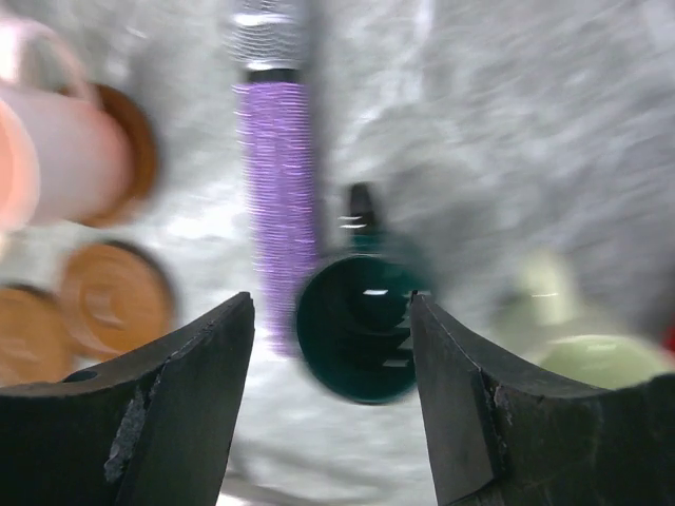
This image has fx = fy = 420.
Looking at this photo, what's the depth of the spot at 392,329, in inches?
I'd say 11.3 in.

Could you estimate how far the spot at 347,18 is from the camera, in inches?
Roughly 10.5 in from the viewpoint.

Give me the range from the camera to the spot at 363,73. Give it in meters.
Its depth is about 0.273 m.

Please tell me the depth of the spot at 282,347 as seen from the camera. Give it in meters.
Roughly 0.330 m.

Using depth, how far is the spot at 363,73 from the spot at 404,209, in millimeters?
approx 94 mm

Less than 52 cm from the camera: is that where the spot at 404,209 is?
yes

